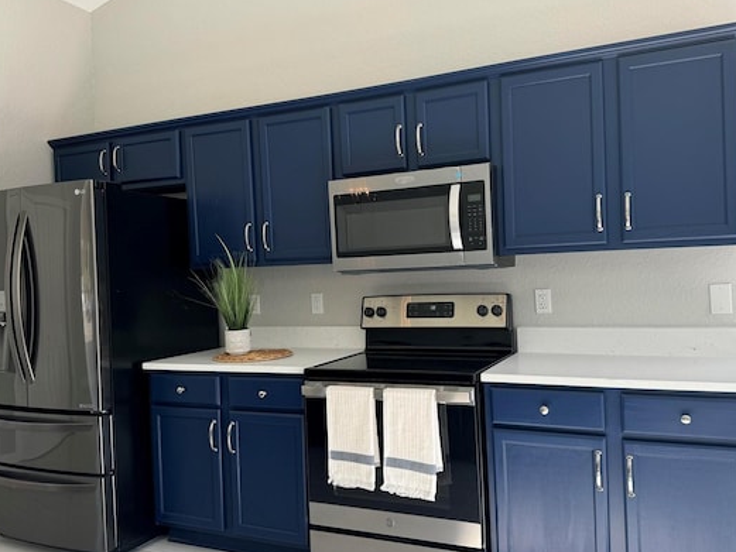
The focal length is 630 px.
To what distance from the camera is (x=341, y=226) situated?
2854 mm

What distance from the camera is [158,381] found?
306 cm

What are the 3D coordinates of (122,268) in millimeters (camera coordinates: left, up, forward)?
(1153, 33, 2991)

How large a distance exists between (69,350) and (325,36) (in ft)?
6.64

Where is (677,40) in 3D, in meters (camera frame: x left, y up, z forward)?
(-1.13, 0.86, 2.26)

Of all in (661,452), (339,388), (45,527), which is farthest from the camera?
(45,527)

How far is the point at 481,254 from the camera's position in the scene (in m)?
2.56

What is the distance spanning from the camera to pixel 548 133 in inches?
98.2

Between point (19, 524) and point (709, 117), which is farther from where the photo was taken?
point (19, 524)

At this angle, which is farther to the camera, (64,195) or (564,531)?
(64,195)

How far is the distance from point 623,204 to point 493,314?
29.3 inches

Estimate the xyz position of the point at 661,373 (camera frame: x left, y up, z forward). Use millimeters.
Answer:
(-1034, -343, 2175)

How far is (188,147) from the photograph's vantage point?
3.30 meters

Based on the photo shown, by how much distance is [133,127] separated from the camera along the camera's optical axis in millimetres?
3443

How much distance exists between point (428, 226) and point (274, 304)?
1.20 m

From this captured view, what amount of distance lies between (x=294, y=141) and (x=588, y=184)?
138 centimetres

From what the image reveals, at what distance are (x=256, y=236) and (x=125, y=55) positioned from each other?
1.75m

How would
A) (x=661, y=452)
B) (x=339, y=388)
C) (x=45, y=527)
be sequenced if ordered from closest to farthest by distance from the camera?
(x=661, y=452), (x=339, y=388), (x=45, y=527)

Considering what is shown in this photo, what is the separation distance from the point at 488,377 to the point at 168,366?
1.55 metres

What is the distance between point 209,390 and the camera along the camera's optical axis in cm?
293

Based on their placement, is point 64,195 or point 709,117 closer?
point 709,117

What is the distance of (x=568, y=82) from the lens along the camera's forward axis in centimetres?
246

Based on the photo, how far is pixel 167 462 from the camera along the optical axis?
305cm
